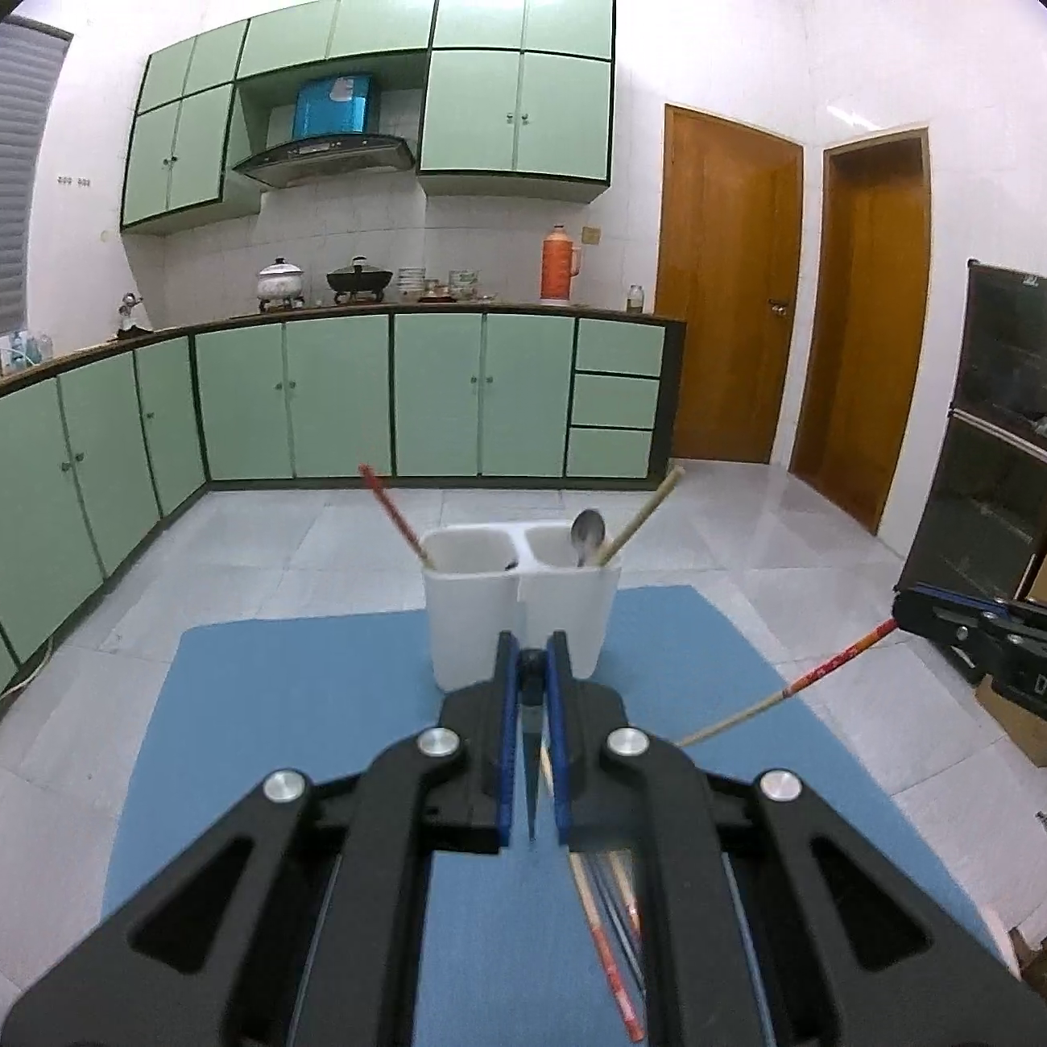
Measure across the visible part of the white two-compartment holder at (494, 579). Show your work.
Physical span ≈ 14.2 cm
Opposite edges: (427, 610), (615, 594)
Span in the image = √((615 - 427)² + (610 - 594)²) = 189 px
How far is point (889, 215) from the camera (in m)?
1.654
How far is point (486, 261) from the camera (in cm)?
219.1
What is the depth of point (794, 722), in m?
0.370
